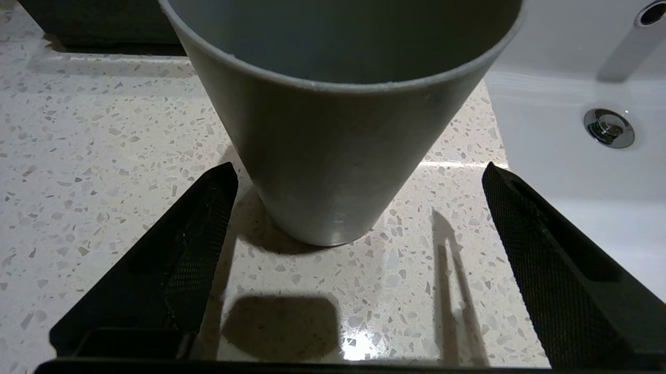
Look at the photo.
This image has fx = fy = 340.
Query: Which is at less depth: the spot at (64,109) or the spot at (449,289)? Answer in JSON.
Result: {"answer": "spot at (449,289)"}
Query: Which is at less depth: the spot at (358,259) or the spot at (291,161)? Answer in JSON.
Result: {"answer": "spot at (291,161)"}
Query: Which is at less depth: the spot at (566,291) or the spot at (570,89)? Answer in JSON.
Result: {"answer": "spot at (566,291)"}
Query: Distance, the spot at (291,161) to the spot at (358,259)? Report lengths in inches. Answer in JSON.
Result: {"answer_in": 3.4}
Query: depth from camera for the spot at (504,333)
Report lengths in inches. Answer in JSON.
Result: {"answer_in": 5.6}
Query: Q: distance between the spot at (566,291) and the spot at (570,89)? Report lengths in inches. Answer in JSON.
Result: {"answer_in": 17.1}
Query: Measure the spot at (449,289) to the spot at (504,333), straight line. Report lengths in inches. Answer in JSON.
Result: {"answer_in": 1.1}
